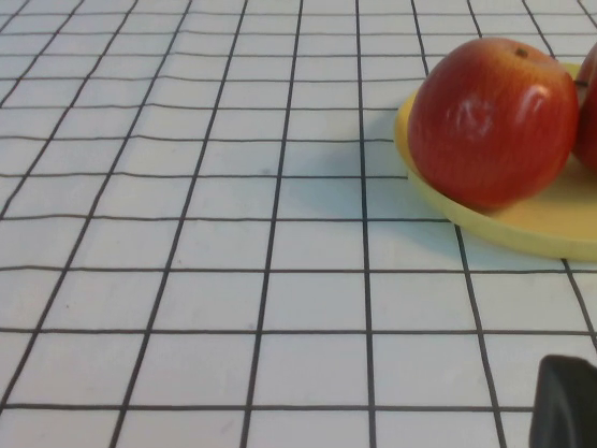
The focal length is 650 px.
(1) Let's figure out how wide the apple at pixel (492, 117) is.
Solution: roughly 8 cm
